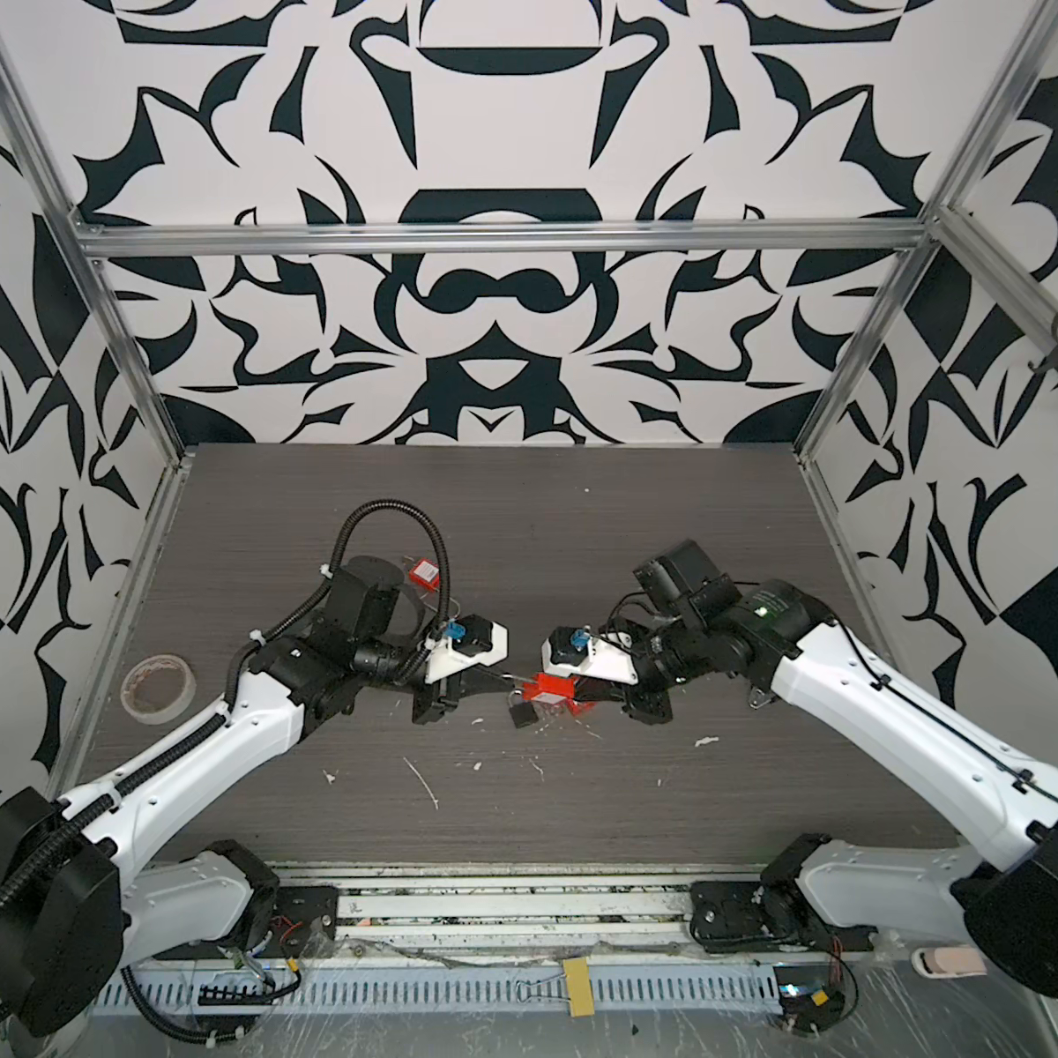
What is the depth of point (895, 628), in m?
1.053
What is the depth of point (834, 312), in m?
1.076
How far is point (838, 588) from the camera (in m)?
1.078
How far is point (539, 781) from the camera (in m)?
0.863
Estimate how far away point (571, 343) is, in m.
1.131
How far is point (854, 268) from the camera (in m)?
1.022
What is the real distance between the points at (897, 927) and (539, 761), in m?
0.415
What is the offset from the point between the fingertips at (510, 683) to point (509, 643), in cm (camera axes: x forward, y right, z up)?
-8.9, -0.7, 6.1
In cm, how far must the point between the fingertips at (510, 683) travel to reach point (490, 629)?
12.4
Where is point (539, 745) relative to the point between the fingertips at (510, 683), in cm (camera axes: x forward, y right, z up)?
16.3, 5.0, -12.3
